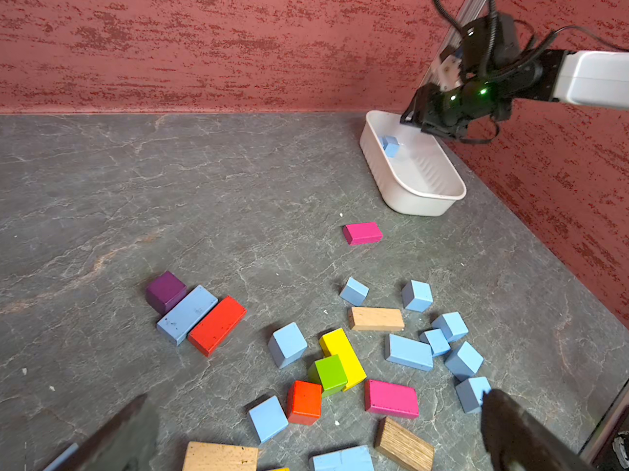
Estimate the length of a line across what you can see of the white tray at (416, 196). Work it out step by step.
Real size ≈ 25.5 cm
Edge pixels: (373, 110), (439, 215)
Size in the image = √((439 − 373)² + (215 − 110)²) = 124 px
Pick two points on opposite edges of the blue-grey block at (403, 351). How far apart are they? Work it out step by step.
Real size ≈ 6.6 cm
Edge pixels: (385, 346), (432, 359)
Size in the image = √((432 − 385)² + (359 − 346)²) = 49 px
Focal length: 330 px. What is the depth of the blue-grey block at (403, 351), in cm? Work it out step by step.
Depth = focal length × real size / size in the image = 330 × 6.6 / 49 = 44.4 cm
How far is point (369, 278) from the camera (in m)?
0.497
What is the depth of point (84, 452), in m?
0.072
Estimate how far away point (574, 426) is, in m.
0.449
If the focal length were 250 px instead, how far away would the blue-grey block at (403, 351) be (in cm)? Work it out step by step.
Depth = focal length × real size / size in the image = 250 × 6.6 / 49 = 33.7 cm
